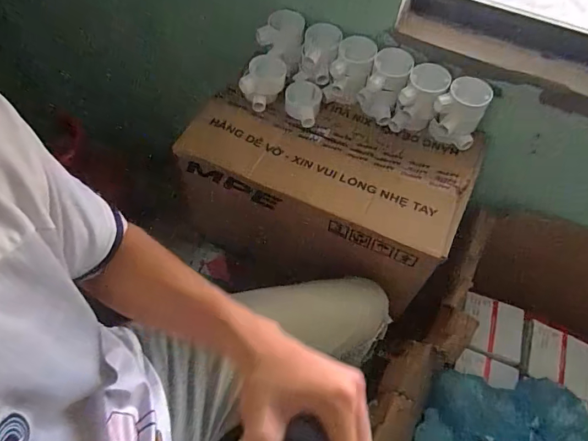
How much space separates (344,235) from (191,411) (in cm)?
34.0

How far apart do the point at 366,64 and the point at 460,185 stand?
25.7 cm

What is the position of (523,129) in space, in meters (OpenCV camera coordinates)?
(0.402, -0.159, 0.745)

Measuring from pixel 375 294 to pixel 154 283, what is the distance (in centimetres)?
37.7

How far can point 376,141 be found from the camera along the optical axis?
29.86 inches

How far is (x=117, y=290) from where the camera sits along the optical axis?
0.43 meters

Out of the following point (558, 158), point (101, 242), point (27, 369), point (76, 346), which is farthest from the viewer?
point (558, 158)

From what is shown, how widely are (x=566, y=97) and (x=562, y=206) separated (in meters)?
0.21

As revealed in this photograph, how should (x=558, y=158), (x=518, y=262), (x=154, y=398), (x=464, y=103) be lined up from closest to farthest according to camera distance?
(x=154, y=398) → (x=464, y=103) → (x=558, y=158) → (x=518, y=262)

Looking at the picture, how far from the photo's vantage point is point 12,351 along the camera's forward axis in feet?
0.84

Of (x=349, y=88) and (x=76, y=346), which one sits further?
(x=349, y=88)

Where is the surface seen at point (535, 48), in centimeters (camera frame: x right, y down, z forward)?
(39.7, -28.4, 70.3)

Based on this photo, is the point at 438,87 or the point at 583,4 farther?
the point at 583,4

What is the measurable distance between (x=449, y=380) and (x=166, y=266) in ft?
1.89

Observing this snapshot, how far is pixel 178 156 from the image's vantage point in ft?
2.37

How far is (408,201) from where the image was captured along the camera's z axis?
2.217 ft

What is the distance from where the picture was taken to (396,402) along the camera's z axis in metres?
0.69

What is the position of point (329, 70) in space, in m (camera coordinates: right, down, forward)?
(0.062, -0.263, 0.741)

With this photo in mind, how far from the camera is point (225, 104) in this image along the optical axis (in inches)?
29.84

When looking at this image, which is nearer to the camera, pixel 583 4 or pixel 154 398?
pixel 154 398

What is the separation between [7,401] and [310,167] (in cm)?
53.5

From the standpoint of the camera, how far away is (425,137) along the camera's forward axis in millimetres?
748

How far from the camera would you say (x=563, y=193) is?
0.78 m
